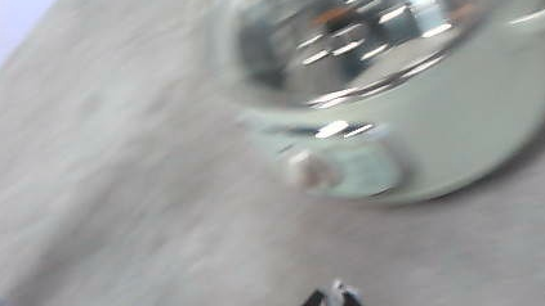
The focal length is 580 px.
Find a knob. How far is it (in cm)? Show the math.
Pixel: (308, 170)
Edge pixels: (285, 163), (339, 180)
Size in the image = sqrt((339 - 285)^2 + (180 - 163)^2) = 57 px
Actual size: about 3.7 cm
Depth = focal length * actual size / size in the image = 580 * 3.7 / 57 = 37.6 cm
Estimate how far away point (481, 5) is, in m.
0.326
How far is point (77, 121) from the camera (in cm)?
70.6
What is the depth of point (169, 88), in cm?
66.1
